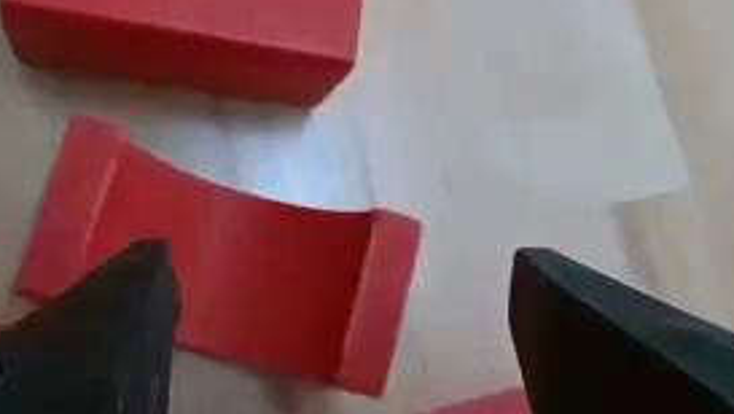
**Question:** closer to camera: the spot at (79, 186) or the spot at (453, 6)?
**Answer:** spot at (79, 186)

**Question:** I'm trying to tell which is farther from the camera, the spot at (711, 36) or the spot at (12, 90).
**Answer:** spot at (711, 36)

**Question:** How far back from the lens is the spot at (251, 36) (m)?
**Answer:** 0.144

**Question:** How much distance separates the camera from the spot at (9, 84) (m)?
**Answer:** 0.161

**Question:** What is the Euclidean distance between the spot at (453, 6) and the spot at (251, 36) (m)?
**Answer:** 0.060

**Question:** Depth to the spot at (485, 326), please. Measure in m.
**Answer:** 0.179

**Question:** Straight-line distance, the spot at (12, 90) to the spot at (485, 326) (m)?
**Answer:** 0.103

